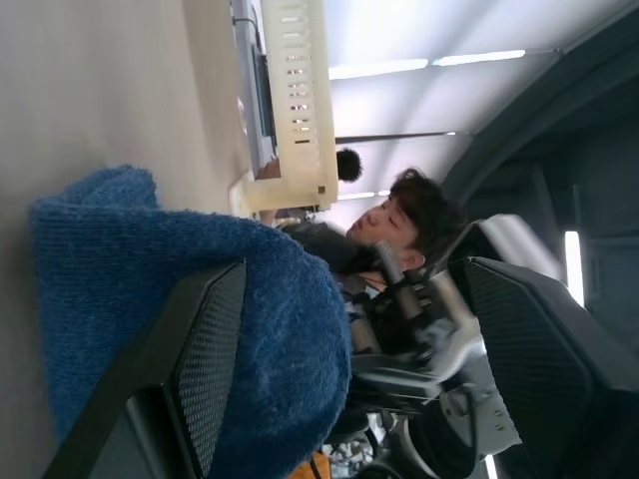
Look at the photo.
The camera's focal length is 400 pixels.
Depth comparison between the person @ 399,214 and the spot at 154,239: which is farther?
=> the person @ 399,214
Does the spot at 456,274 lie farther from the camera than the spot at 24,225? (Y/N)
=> Y
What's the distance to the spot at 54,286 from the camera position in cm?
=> 8.7 centimeters
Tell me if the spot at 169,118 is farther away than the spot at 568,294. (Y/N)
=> Y
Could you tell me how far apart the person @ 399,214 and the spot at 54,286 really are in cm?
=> 86.3 centimeters
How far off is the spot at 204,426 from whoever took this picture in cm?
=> 7.1 centimeters
